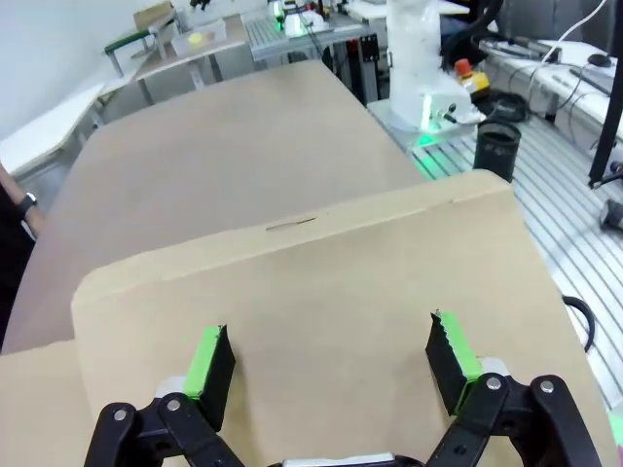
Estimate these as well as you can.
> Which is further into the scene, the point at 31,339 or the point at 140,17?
The point at 140,17
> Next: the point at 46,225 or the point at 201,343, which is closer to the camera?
The point at 201,343
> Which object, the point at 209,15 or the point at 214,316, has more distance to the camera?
The point at 209,15
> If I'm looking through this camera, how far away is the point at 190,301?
165 mm
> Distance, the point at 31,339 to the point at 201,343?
371 mm
